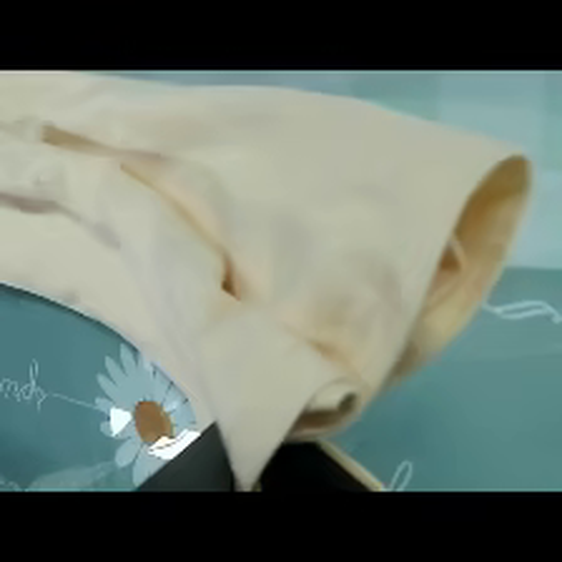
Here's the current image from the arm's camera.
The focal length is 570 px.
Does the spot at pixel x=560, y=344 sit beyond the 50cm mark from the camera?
no
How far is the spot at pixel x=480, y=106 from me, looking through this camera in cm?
The depth is 24.0cm.
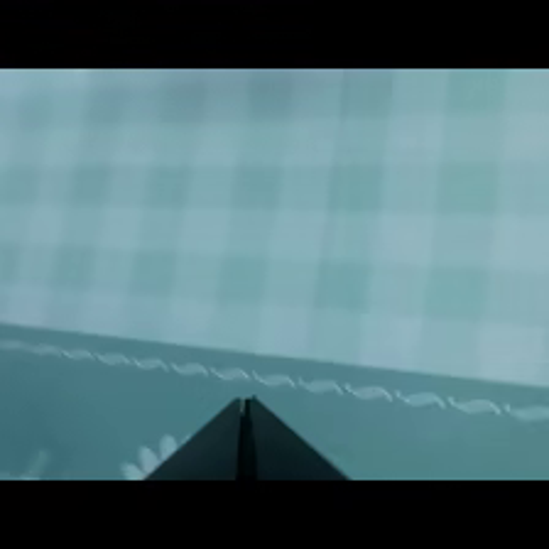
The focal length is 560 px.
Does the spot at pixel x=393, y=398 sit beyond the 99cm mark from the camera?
no
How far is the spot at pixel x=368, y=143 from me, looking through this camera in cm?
The depth is 44.2cm.
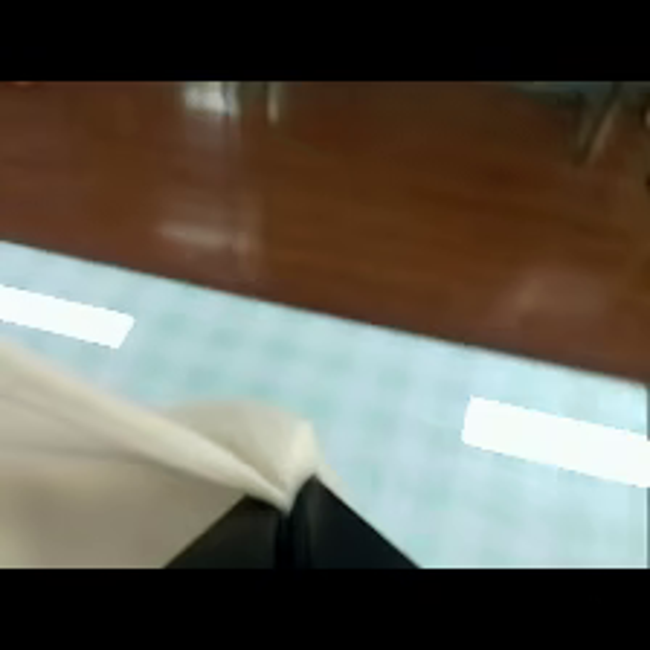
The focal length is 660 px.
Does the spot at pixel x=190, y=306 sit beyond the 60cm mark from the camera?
yes
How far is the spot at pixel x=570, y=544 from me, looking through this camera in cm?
The depth is 72.0cm.
